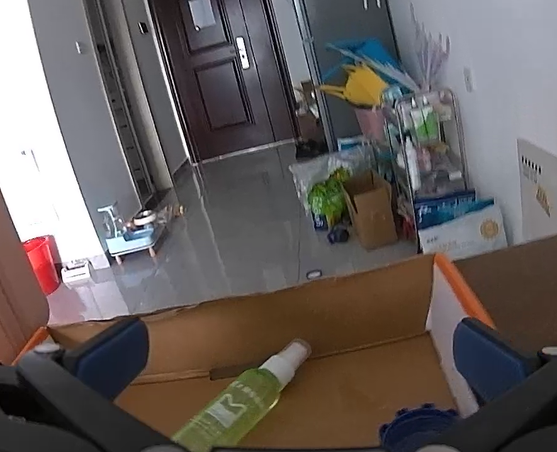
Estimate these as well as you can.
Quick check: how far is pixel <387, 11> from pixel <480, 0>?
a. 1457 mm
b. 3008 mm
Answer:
a
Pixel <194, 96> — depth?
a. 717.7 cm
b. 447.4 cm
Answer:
b
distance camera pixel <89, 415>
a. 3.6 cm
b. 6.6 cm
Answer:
b
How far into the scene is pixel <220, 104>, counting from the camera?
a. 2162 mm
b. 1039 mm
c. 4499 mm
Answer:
c
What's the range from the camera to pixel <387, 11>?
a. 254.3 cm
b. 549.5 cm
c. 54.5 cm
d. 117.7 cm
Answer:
a
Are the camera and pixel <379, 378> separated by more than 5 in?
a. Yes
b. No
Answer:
a
